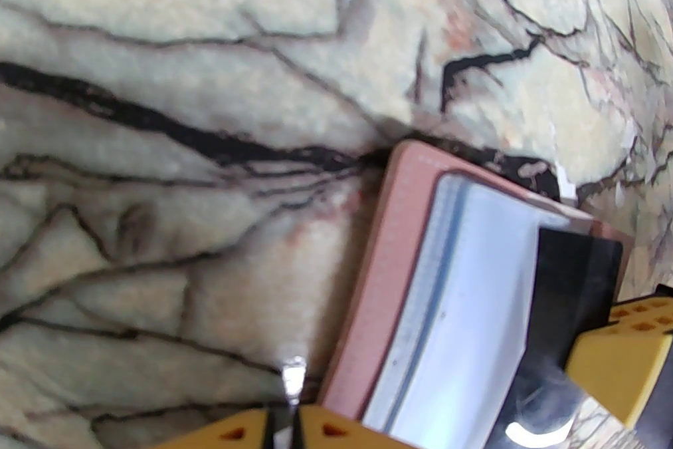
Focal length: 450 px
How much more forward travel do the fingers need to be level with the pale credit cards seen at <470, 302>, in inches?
0.6 inches
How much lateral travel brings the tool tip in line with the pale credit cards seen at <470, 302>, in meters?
0.052 meters right
